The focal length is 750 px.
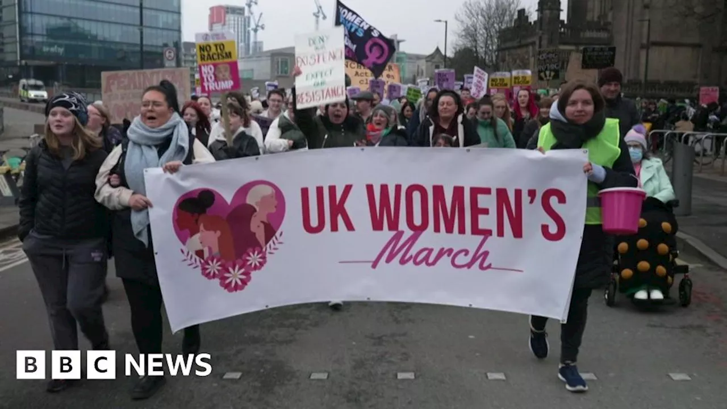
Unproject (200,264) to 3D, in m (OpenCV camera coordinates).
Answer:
(-1.01, 0.37, 4.64)

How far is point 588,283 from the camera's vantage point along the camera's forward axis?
457cm

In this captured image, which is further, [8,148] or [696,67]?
[696,67]

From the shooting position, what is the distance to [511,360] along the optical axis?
17.0 ft

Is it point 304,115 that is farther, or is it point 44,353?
point 304,115

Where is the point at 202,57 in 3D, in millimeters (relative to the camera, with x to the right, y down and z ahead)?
(-1935, -1771, 9047)

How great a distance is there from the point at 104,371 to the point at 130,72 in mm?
6352

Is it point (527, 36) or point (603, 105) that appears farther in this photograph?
point (527, 36)

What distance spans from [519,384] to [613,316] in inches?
78.4

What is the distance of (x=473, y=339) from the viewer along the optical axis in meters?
5.65

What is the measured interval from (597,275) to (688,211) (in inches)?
303

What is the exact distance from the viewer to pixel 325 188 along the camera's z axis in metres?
4.64

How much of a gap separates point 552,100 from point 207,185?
5.76 meters

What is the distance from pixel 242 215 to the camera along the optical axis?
15.2ft

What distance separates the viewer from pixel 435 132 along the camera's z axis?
21.7 feet

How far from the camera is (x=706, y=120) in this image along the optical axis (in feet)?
81.9

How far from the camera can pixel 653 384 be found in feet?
15.6

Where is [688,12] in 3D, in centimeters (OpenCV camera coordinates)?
(919, -543, 2131)

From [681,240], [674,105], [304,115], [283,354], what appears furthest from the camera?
[674,105]

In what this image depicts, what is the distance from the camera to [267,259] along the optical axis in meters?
4.69

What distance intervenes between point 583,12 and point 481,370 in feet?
215

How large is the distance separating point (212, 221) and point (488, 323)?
2575mm

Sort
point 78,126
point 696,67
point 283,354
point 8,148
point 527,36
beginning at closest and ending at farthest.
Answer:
point 78,126
point 283,354
point 8,148
point 696,67
point 527,36
